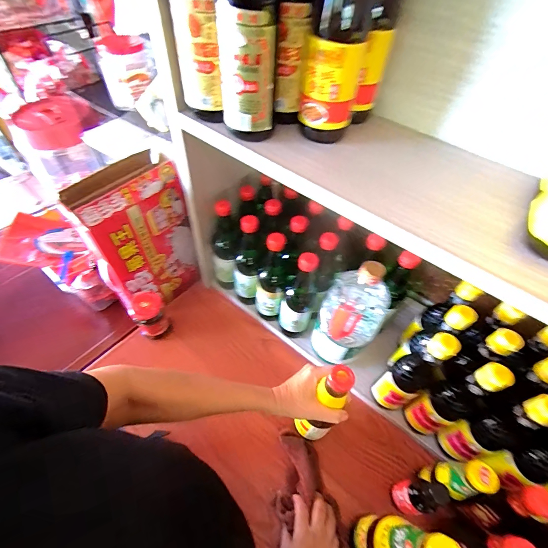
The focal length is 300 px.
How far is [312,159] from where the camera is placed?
15.88 inches

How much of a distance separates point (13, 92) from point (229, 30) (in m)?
1.764

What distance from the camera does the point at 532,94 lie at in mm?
380

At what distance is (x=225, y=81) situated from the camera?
0.381m

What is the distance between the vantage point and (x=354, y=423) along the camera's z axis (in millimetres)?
620

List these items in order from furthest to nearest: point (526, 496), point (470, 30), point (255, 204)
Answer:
point (255, 204) > point (526, 496) > point (470, 30)

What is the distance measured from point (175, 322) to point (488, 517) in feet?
2.309

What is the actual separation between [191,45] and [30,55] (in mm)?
1921

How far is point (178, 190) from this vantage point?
638mm

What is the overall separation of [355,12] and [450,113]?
199mm

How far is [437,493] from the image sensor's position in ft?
1.511

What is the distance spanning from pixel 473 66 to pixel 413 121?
0.295ft

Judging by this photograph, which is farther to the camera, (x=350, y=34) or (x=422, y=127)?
(x=422, y=127)

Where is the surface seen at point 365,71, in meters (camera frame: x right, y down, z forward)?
(0.123, -0.272, 0.410)

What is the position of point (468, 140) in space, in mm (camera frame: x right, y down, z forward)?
(280, -192, 439)

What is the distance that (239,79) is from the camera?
14.36 inches

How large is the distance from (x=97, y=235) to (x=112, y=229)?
0.087 ft

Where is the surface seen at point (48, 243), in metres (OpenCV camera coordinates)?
(-0.594, -0.079, 0.801)

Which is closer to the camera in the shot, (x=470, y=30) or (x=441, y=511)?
(x=470, y=30)

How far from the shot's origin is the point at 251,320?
75.3 cm

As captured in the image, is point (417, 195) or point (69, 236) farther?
point (69, 236)

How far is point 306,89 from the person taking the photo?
0.389 metres

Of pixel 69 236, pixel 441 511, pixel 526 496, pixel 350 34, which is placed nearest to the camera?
pixel 350 34
